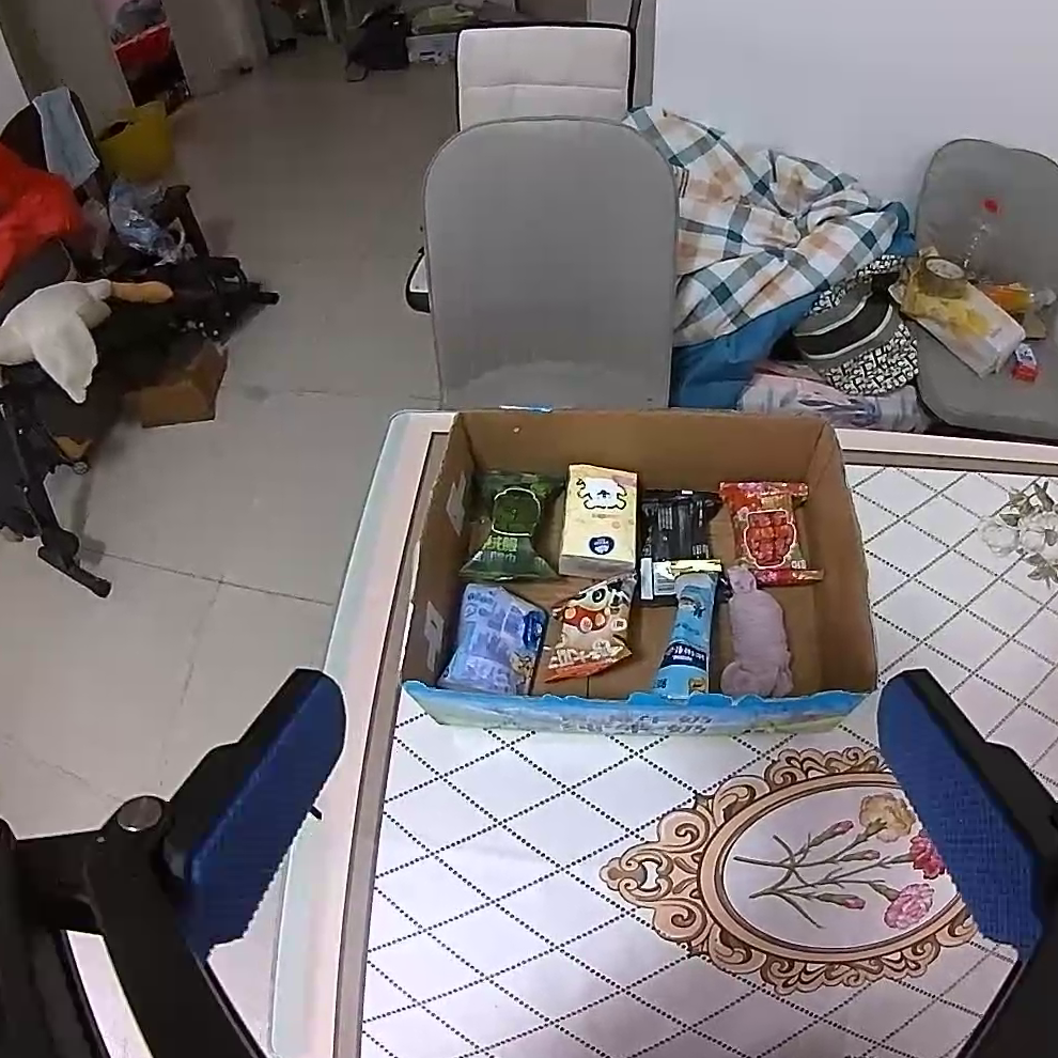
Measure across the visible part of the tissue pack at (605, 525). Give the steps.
True size: about 6.4 cm
Opposite edges: (561, 520), (636, 529)
Size in pixels = sqrt((636 - 561)^2 + (529 - 520)^2) = 76 px
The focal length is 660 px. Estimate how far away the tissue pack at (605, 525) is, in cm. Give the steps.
Distance = focal length * true size / size in pixels = 660 * 6.4 / 76 = 55.6 cm
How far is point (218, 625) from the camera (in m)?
1.285
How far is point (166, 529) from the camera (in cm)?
141.6
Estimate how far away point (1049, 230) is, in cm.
108.1
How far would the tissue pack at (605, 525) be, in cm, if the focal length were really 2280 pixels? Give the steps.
Distance = focal length * true size / size in pixels = 2280 * 6.4 / 76 = 192.0 cm
